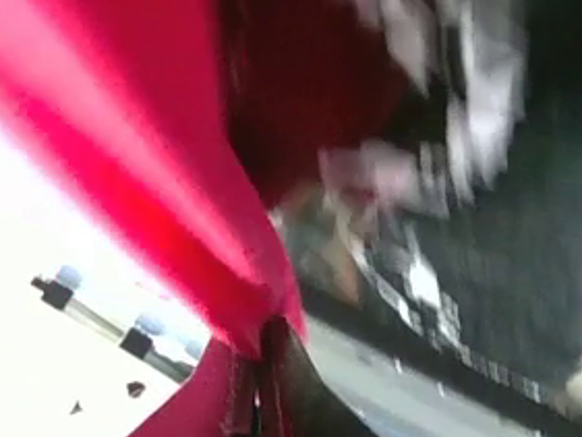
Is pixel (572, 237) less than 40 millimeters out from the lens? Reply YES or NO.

NO.

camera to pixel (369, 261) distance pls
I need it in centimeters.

14.9 centimeters.

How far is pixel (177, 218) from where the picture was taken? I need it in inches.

3.9 inches.

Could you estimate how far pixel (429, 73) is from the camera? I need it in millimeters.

79 millimeters.

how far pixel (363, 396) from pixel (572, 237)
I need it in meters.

0.222 meters.

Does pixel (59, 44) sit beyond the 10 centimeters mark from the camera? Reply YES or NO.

NO.

